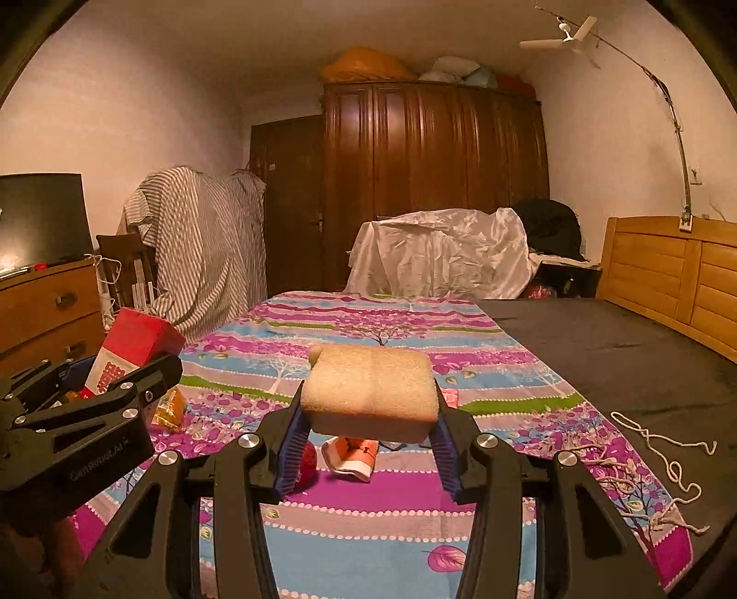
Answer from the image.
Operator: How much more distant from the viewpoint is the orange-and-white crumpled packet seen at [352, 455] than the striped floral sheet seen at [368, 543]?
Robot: 9.8 cm
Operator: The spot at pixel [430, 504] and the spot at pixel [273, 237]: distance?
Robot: 259.5 cm
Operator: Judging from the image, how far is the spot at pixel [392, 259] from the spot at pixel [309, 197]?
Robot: 133.0 cm
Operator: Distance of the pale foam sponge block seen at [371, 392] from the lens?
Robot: 9.8 cm
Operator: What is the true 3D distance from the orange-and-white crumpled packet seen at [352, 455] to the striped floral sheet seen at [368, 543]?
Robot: 11.0 cm
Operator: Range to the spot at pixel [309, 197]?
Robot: 239.0 cm
